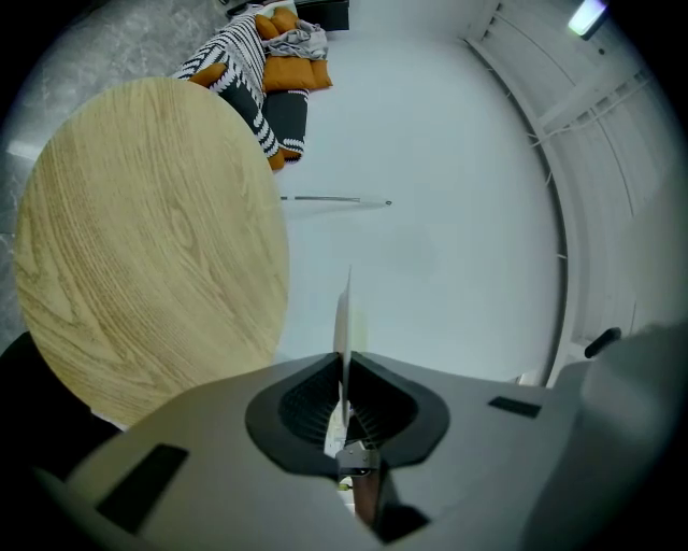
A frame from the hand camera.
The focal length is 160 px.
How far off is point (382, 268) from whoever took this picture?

That's 84.5 centimetres.

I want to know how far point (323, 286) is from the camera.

86.8 centimetres or so.

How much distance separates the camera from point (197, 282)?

18.6 centimetres from the camera.

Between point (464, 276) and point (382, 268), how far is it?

50.0 centimetres or so.

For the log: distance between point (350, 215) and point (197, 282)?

Around 77.8 centimetres, point to point.

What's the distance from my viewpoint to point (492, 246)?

Somewhere near 79.3 centimetres.

